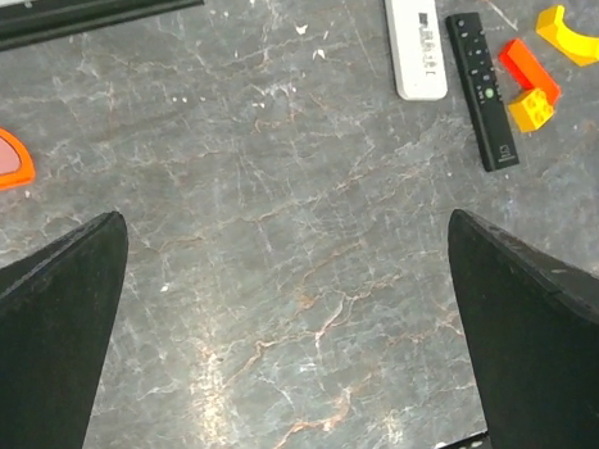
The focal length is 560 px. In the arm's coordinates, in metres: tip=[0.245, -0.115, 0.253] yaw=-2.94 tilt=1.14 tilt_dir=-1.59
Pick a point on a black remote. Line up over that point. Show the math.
Black remote: pixel (463, 23)
Going straight down, the gripper lands at: (127, 252)
Offset right in the picture ≈ 0.289 m
Offset up in the picture ≈ 0.212 m
Picture right, in the arm's axes = (cos(yaw), sin(yaw)) = (cos(-2.94), sin(-2.94)) = (-0.980, -0.200)
Picture up, in the arm's axes = (-sin(yaw), cos(yaw)) = (0.200, -0.980)
Move = offset right × picture right + offset up × picture up = 0.289 × (-0.980, -0.200) + 0.212 × (0.200, -0.980) = (-0.241, -0.266) m
Target = tip + move = (0.245, -0.115) + (-0.241, -0.266) = (0.004, -0.381) m
Distance to move = √((-0.241)² + (-0.266)²) = 0.359 m
Lined up to begin with (within 0.02 m)? 0.359 ≥ 0.02, so no
